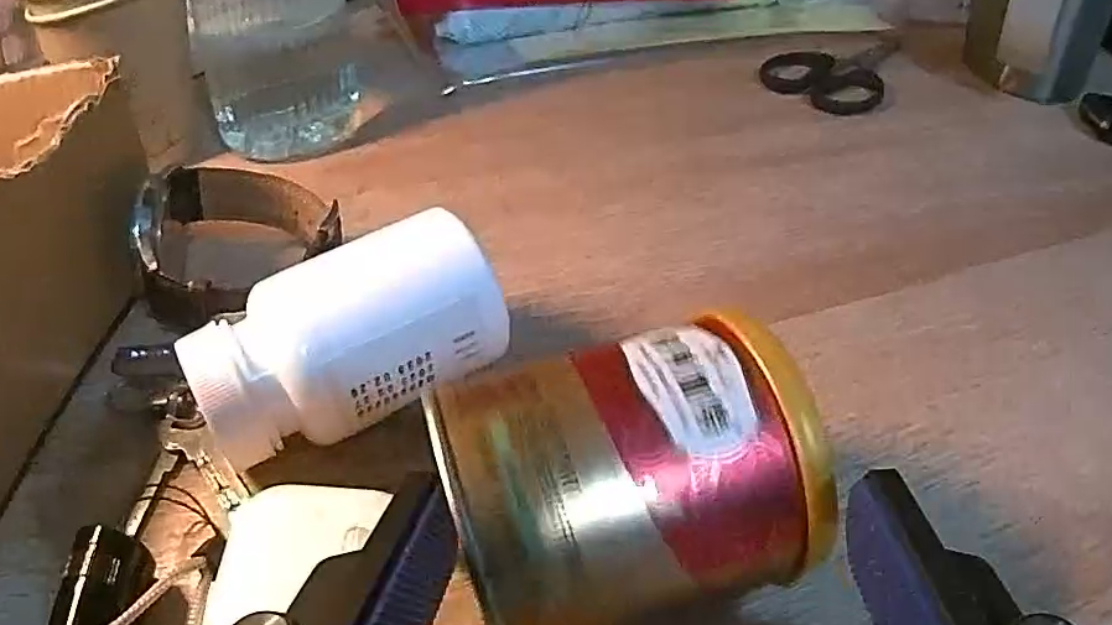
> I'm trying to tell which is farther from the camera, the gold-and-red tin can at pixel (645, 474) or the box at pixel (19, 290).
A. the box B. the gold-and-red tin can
A
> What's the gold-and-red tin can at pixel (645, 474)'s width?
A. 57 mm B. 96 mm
A
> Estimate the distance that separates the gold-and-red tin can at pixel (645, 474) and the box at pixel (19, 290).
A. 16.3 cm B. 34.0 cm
A
